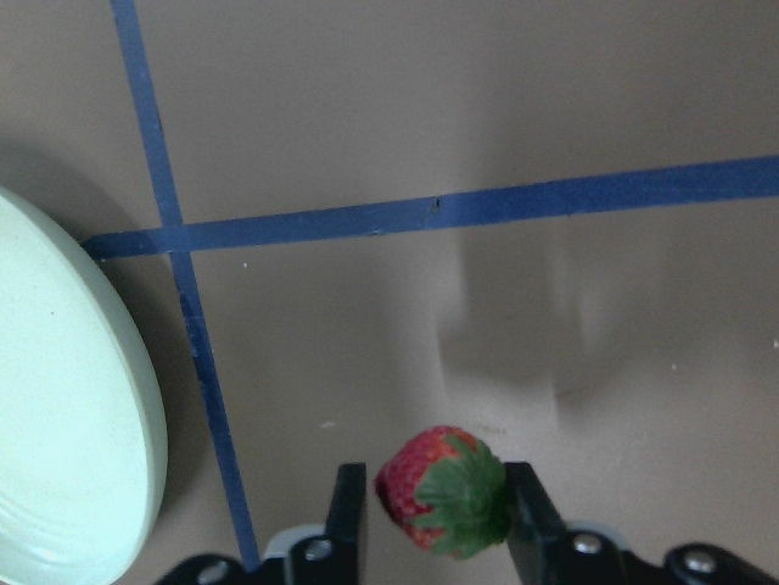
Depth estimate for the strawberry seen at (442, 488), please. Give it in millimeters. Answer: 136
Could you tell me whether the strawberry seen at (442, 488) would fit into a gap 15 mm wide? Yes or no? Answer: No
